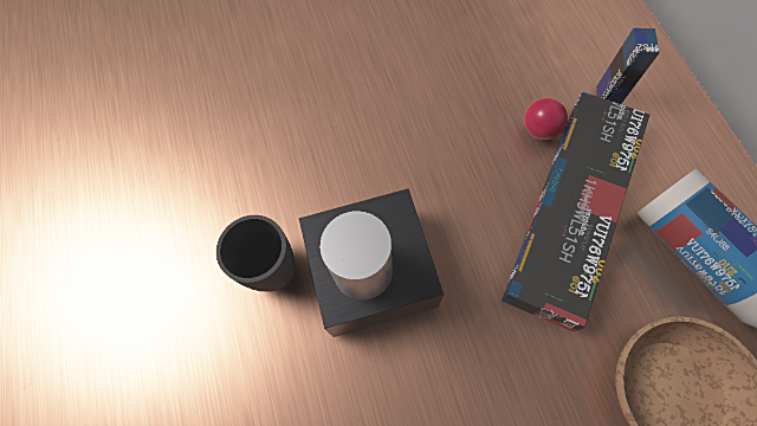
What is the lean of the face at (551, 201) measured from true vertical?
90°.
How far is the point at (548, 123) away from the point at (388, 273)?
0.219 m.
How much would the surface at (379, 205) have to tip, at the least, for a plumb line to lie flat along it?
90°.
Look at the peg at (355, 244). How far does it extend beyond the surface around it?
0.069 m.
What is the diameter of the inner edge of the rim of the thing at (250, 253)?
0.049 m.
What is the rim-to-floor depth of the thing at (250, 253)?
0.062 m.
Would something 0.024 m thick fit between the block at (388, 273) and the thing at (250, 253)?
Nope.
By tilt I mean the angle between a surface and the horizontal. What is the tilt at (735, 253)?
29°.
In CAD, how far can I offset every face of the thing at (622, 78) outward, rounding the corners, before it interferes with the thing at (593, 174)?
0.009 m.
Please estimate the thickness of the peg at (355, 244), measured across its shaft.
0.047 m.
